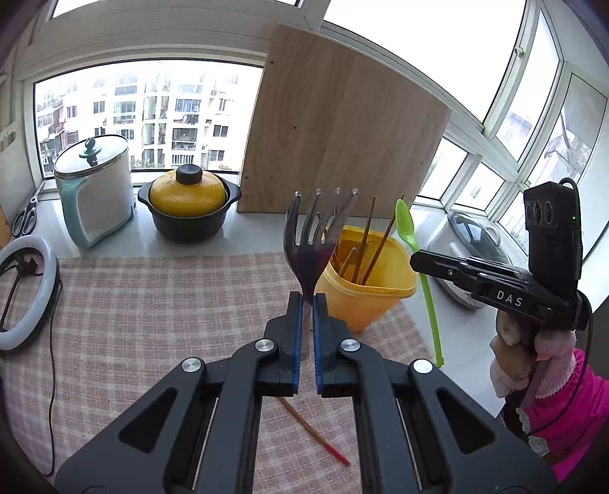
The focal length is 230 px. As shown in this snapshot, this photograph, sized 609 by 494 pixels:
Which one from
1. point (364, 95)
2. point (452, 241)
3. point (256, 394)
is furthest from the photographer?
point (452, 241)

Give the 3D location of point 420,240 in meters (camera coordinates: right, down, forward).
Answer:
(0.363, 0.002, 0.683)

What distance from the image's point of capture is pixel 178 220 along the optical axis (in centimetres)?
33.8

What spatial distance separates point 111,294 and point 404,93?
732mm

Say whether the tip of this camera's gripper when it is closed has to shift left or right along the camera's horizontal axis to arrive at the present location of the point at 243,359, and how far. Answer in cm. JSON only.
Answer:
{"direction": "left", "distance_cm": 2.1}

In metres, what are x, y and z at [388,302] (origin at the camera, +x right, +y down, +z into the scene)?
(0.110, 0.082, 0.289)

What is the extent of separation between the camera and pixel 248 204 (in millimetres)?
510

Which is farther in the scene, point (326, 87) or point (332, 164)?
point (332, 164)

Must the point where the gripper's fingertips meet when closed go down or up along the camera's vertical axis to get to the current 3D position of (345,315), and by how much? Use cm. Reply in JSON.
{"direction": "down", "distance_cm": 6.9}

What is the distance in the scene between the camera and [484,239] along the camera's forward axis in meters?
0.50

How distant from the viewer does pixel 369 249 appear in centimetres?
36.9

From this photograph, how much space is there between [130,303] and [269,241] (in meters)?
0.29

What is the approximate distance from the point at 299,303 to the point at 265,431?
241 mm

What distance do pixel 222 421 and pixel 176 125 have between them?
580 millimetres

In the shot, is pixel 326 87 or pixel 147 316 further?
pixel 326 87

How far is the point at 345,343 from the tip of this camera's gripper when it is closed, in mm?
54

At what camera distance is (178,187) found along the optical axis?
351 mm

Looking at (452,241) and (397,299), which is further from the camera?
(452,241)

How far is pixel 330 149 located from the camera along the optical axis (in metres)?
0.50

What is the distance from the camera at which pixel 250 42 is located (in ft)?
1.02

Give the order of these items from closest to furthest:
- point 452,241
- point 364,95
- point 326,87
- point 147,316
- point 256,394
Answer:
point 256,394 → point 147,316 → point 326,87 → point 364,95 → point 452,241

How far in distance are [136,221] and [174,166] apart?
193 mm

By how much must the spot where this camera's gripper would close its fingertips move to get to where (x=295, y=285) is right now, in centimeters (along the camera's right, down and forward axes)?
(-1.8, 4.7, 28.0)

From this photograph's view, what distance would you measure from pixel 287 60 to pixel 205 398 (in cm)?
47.7

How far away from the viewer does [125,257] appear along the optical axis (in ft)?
1.07

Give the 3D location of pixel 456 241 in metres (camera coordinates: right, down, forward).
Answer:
(0.358, 0.003, 0.476)

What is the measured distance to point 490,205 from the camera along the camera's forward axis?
4.160 ft
